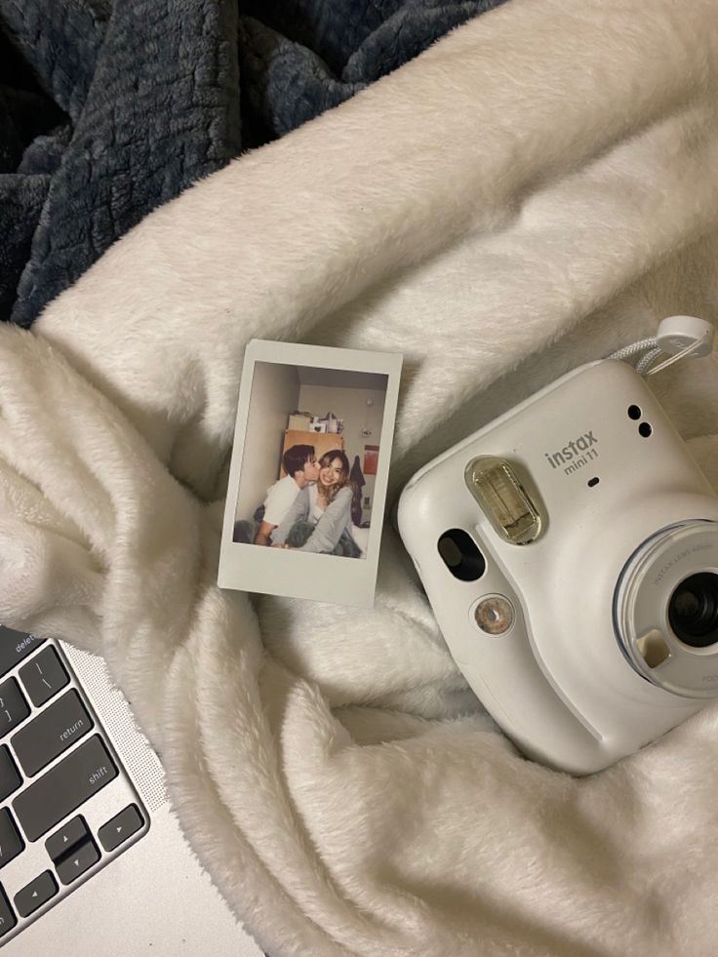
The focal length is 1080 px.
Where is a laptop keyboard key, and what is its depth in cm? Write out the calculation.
Position in the image: (64, 788)
Opposite edges: (20, 825), (106, 751)
Span in the image = sqrt((106 - 20)^2 + (825 - 751)^2) = 113 px
Actual span ≈ 4.0 cm
Depth = focal length * actual span / span in the image = 1080 * 4.0 / 113 = 38.2 cm
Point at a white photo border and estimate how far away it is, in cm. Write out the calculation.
Position in the image: (296, 562)
Opposite edges: (296, 597), (327, 347)
Span in the image = sqrt((327 - 296)^2 + (597 - 347)^2) = 252 px
Actual span ≈ 8.4 cm
Depth = focal length * actual span / span in the image = 1080 * 8.4 / 252 = 36.0 cm
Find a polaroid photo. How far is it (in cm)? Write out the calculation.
Position in the image: (309, 472)
Opposite edges: (294, 597), (325, 347)
Span in the image = sqrt((325 - 294)^2 + (597 - 347)^2) = 252 px
Actual span ≈ 8.5 cm
Depth = focal length * actual span / span in the image = 1080 * 8.5 / 252 = 36.4 cm
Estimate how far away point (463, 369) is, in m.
0.362
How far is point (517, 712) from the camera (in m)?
0.357
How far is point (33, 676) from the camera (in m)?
0.393
